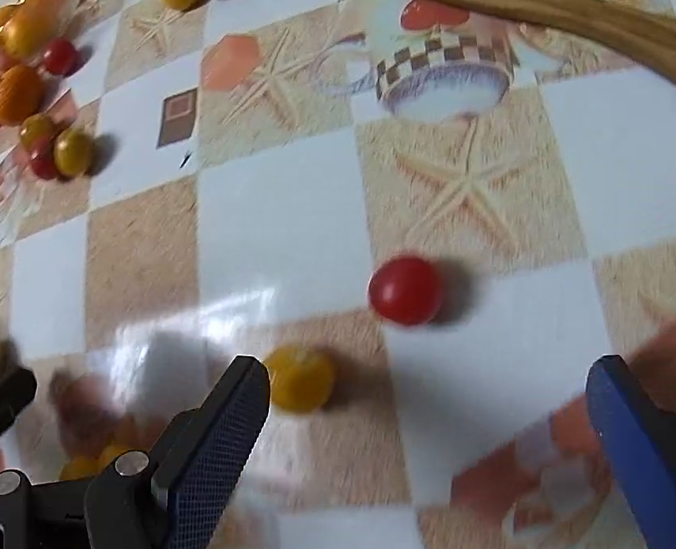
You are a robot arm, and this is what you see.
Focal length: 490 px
Prompt: How far is the point at 158,90 from where the picture was taken?
Response: The distance between the lens and the point at 158,90 is 8.1in.

Prompt: does the point at 243,121 sit closer to the lens than the point at 66,119 does
Response: Yes.

Prompt: Based on this photo, what's the distance between the point at 655,431 and the point at 160,369?
Response: In the real scene, the point at 655,431 and the point at 160,369 are separated by 6.4in, point to point.

Prompt: Work out how far the point at 233,542 is from the camera's viewpoint.
Response: The scene depth at the point at 233,542 is 6.0in.

Prompt: Is it the point at 655,431 or the point at 321,268 that's farther from the camera?
Response: Seen from the camera, of the point at 655,431 and the point at 321,268 the further one is the point at 321,268.

Prompt: Is distance camera to the point at 160,369 smaller than 3in?
Response: No.

